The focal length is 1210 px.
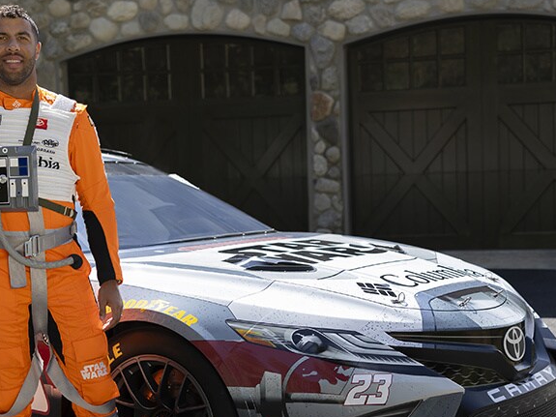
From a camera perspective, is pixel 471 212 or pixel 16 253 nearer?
pixel 16 253

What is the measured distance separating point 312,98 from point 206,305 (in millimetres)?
9046

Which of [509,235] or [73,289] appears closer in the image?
[73,289]

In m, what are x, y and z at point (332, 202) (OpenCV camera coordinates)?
(0.58, -0.06, 13.36)

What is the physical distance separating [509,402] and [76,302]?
1585 mm

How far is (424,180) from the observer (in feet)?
43.9

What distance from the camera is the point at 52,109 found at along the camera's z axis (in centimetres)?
432

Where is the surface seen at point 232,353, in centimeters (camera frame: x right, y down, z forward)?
(-16, 51, 422)

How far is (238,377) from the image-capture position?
420 centimetres

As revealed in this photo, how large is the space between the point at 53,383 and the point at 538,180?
31.4ft

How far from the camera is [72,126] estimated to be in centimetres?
434

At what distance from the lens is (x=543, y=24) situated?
42.7 ft

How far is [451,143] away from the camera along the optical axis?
43.5 ft

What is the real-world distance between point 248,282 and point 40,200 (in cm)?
83

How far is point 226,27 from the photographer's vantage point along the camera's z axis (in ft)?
43.9

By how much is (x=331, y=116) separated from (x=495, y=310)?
8.72 metres

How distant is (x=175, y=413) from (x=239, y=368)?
0.36 m

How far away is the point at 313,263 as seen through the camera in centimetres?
477

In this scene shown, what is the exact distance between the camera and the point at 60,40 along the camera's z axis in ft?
45.2

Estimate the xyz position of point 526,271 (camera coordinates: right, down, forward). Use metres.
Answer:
(2.31, 0.60, 11.59)

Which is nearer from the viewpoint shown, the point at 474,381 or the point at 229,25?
the point at 474,381
